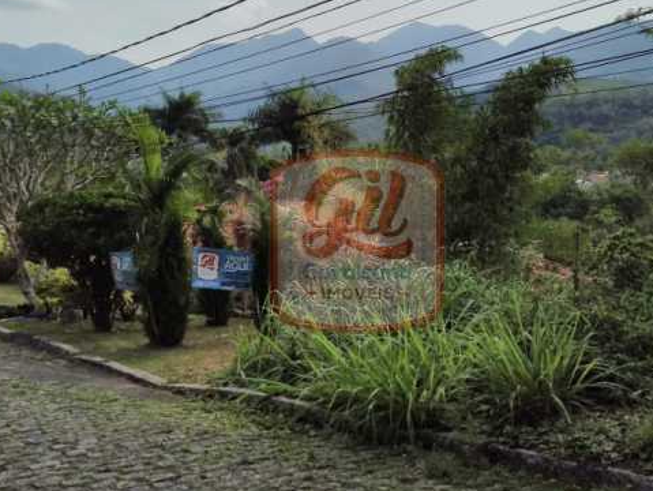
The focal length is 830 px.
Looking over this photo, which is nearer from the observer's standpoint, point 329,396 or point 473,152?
point 329,396

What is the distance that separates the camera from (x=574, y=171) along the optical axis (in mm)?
42166

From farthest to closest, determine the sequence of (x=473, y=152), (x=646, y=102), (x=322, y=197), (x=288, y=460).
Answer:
(x=646, y=102) > (x=473, y=152) > (x=322, y=197) > (x=288, y=460)

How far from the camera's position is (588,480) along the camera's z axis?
15.5 feet

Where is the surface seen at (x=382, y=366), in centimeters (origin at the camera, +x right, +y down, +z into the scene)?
(42, 91, 623)

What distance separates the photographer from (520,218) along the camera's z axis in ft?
52.7

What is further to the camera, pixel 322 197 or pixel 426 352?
pixel 322 197

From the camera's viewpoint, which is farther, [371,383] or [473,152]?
[473,152]

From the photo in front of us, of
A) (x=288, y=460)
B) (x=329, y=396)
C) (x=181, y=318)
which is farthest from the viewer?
(x=181, y=318)

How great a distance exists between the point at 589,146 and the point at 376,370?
52.8 meters

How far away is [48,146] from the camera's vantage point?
1562 centimetres

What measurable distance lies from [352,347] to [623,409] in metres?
2.38

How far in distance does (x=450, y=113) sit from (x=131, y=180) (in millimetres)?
7819

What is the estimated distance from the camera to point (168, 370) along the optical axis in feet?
29.6

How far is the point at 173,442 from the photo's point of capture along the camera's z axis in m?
5.89

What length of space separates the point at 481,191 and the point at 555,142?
4975 cm

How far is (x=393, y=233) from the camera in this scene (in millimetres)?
12681

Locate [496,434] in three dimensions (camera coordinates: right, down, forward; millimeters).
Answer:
(1133, 1254, 5453)

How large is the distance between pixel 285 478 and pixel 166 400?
9.83 feet

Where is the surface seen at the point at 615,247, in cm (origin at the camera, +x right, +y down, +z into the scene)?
(307, 2, 866)

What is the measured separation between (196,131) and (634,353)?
105ft

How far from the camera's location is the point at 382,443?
18.9ft

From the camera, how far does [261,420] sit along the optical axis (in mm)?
6589
